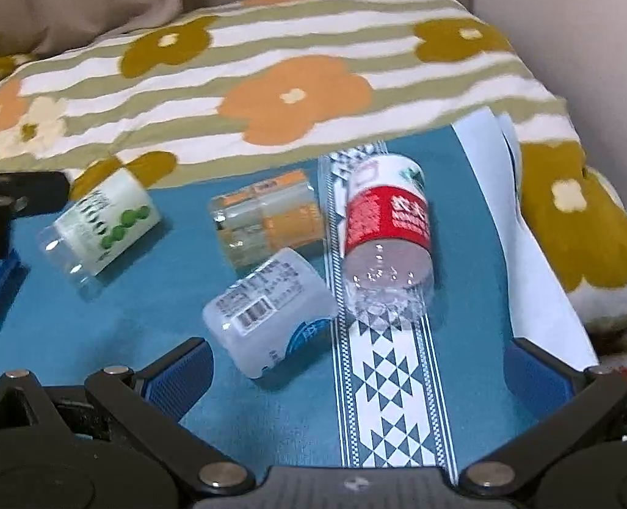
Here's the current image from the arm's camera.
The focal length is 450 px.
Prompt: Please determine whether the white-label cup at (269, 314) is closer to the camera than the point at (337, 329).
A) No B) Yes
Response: B

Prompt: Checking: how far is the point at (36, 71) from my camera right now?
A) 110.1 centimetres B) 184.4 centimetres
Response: A

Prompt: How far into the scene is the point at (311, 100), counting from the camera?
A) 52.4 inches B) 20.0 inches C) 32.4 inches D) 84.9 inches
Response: C

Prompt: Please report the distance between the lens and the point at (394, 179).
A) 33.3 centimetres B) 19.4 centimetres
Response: A

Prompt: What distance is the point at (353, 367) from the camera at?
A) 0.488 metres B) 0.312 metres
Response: B

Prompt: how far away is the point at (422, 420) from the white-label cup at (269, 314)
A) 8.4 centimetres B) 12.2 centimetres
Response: B

